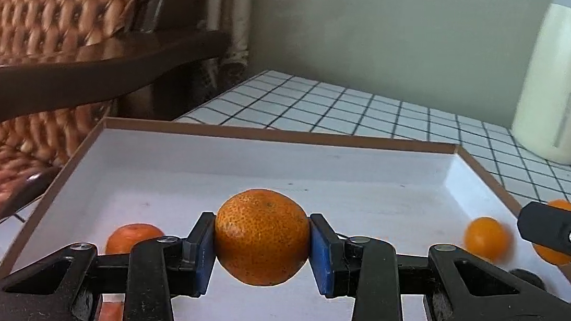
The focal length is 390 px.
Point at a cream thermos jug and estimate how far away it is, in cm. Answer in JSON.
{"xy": [566, 80], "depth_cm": 40.6}
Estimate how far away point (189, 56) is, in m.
0.55
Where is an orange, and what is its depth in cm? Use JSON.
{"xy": [261, 230], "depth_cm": 12.4}
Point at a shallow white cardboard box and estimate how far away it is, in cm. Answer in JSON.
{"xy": [412, 195], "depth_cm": 33.6}
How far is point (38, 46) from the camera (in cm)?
60.4
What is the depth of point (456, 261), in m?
0.09
